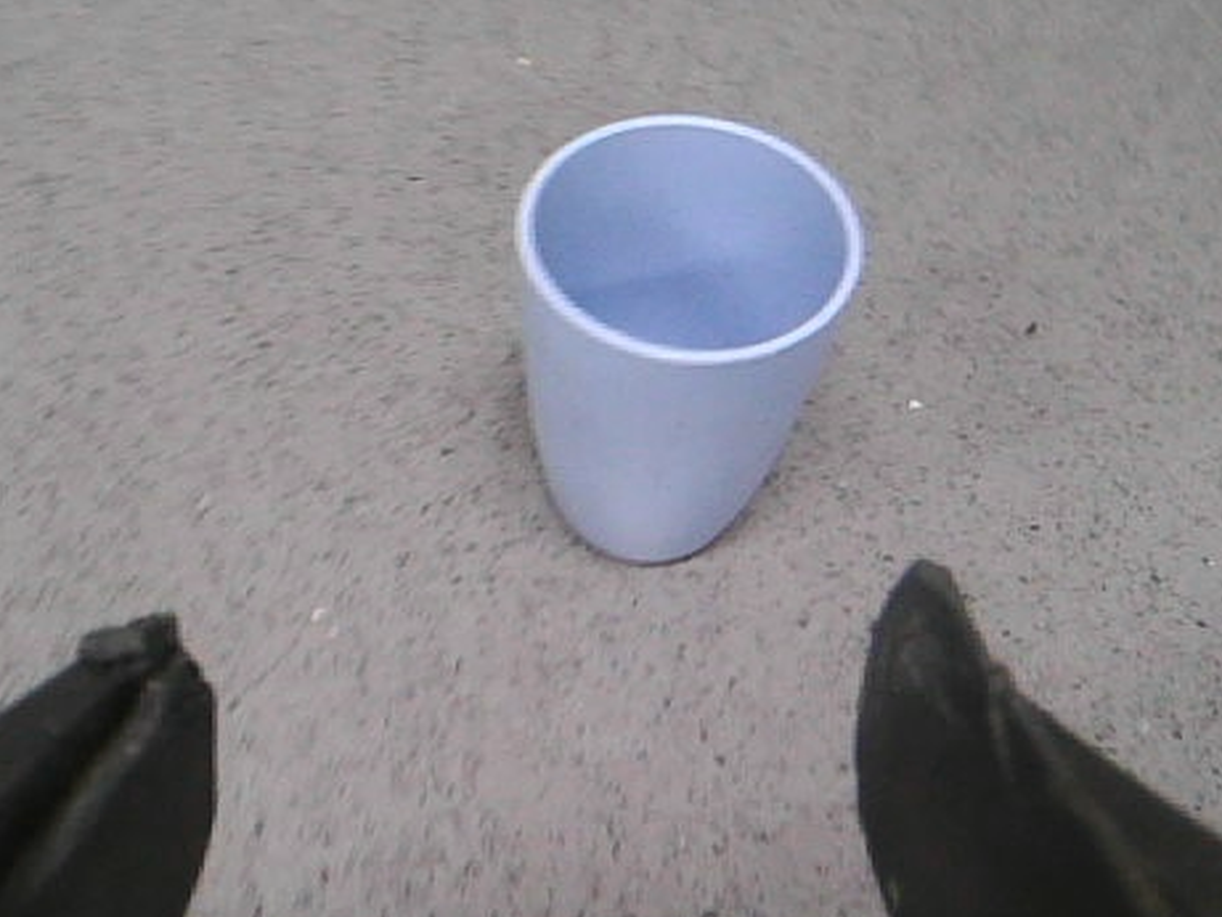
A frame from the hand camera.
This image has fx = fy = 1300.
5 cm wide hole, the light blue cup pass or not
no
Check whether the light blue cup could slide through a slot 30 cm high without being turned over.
yes
